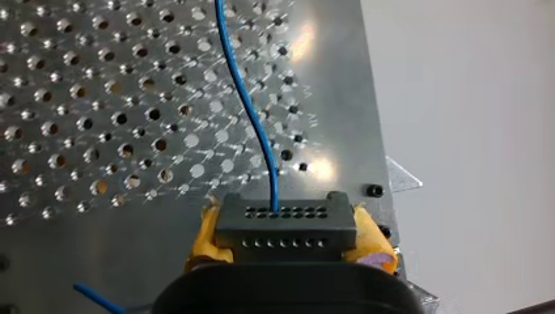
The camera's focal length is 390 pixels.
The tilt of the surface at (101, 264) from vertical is 89°.
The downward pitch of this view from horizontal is 79°.
